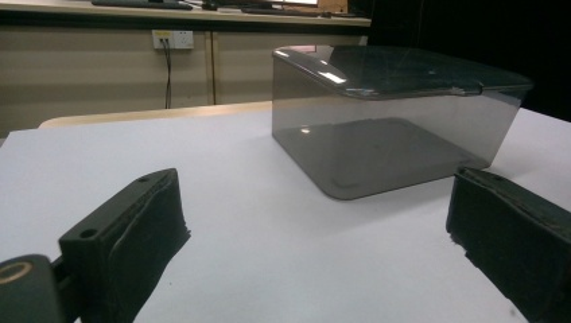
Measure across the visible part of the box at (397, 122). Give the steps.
Real size ≈ 25.4 cm
Endpoints: (272, 122), (511, 122)
Apparent size = 511 − 272 = 239 px
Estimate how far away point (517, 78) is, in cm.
28.8
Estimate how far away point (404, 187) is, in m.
0.287
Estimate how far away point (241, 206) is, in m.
0.247
